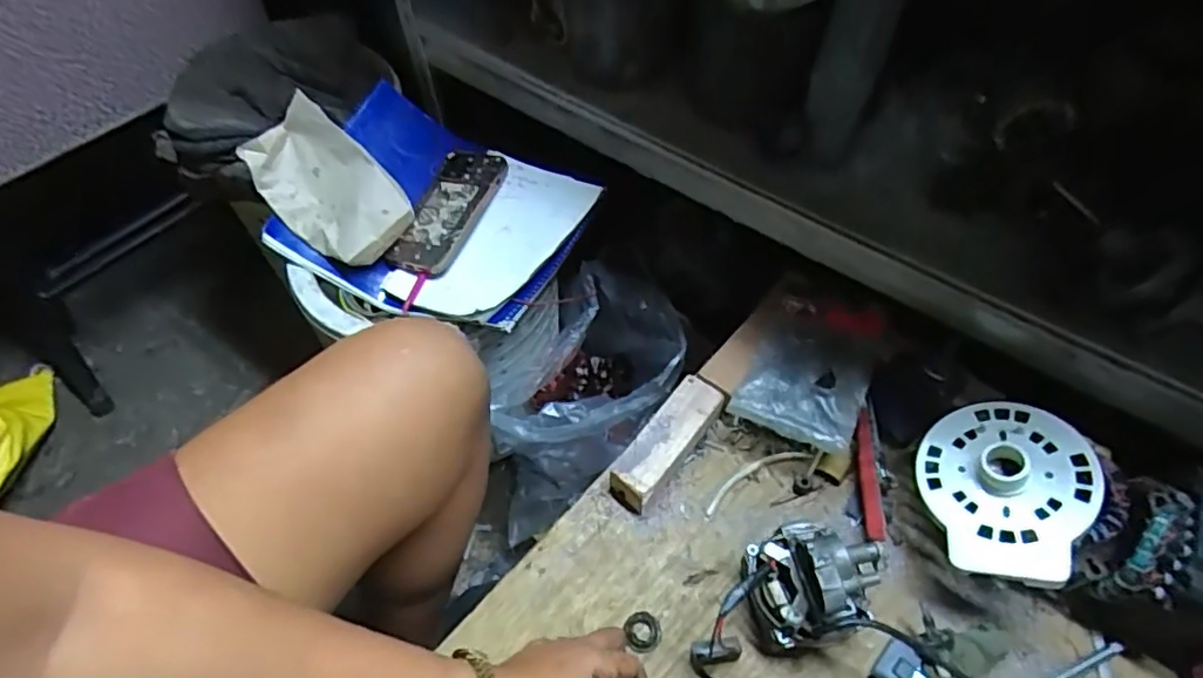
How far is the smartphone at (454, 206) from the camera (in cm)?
73.7
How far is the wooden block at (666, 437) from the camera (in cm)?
58.7
